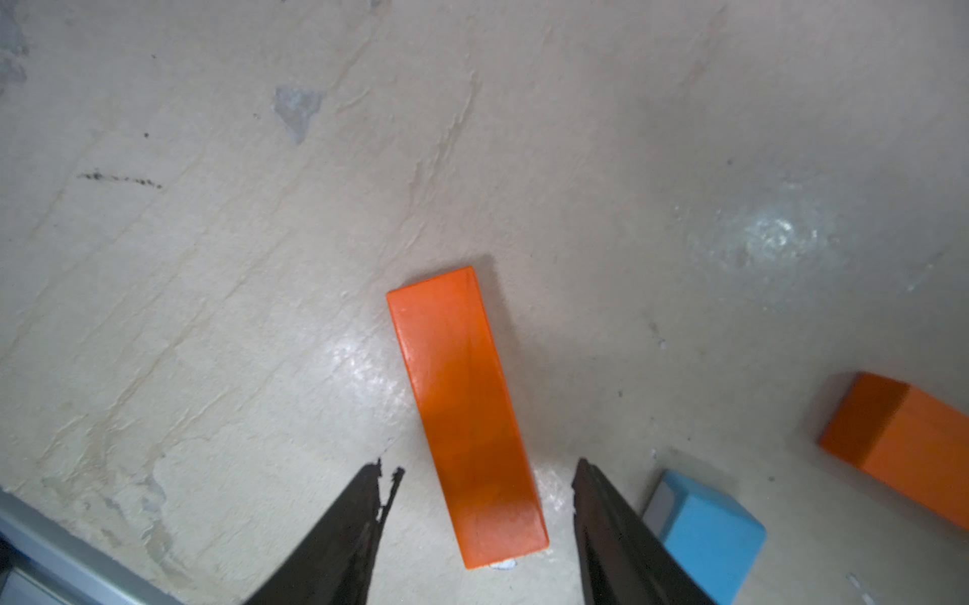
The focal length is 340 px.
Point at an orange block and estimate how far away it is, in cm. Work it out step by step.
Location: (439, 316)
Opposite edges: (425, 431), (511, 406)
Apparent size = sqrt((511 - 425)^2 + (431 - 406)^2) = 90 px
Physical size: about 2.8 cm
Depth = focal length * physical size / apparent size = 340 * 2.8 / 90 = 10.6 cm
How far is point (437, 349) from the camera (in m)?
0.104
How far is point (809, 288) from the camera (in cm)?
11.4
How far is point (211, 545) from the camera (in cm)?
12.8
